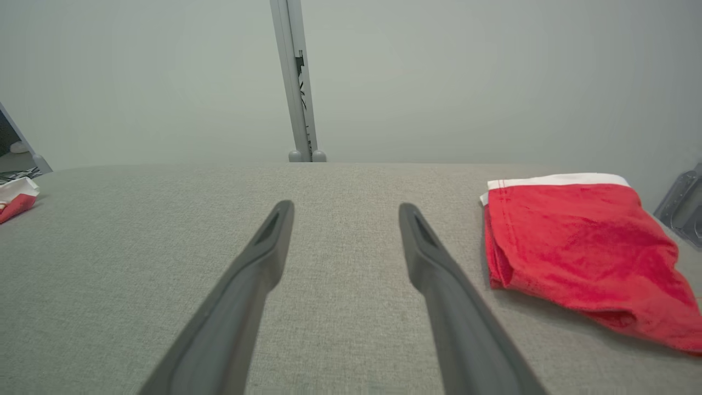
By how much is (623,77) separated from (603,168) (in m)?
0.238

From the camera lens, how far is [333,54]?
609 mm

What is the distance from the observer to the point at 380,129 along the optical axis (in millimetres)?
698

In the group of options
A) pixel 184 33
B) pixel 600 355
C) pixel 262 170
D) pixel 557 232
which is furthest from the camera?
pixel 184 33

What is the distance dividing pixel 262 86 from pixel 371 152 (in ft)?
1.083

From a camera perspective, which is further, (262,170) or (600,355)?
(262,170)

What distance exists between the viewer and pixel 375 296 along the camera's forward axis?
228 mm

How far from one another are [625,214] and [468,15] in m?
0.491

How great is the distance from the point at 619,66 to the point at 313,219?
739mm

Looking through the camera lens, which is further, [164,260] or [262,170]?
[262,170]

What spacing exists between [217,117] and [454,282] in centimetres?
80.6

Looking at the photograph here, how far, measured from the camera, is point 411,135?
2.288ft

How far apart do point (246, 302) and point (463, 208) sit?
306 mm

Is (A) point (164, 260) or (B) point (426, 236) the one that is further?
(A) point (164, 260)

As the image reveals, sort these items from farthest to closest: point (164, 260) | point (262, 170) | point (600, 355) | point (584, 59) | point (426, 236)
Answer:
point (584, 59), point (262, 170), point (164, 260), point (600, 355), point (426, 236)

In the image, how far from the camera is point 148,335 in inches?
8.21

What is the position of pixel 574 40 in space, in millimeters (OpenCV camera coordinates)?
(476, -320, 529)

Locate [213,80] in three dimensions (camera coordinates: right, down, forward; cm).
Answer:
(-34.3, -29.1, 67.6)

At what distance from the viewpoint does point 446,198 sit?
0.342 metres

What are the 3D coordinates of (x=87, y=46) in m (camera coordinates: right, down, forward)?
(-0.681, -0.384, 0.659)

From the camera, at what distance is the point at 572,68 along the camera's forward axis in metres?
0.558

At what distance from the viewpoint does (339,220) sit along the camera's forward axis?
0.310 metres

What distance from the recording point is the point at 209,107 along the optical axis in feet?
2.367
